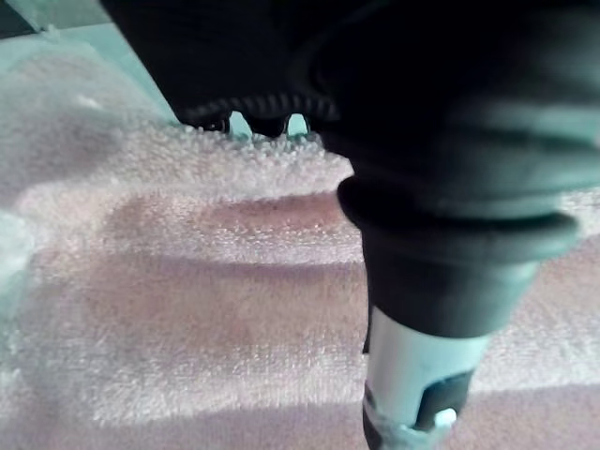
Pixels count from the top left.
The point at (x=260, y=92) has a depth from the camera of 71 mm.
The photo places the point at (x=376, y=279) at a depth of 74 mm.
Along the camera's viewing axis, the point at (x=270, y=114) is 76 mm out.
The depth of the point at (x=461, y=209) is 57 mm.
Relative to the camera, the point at (x=480, y=225) sits at a depth of 57 mm.
The distance from the camera to the point at (x=404, y=255) comes out to 63 mm.
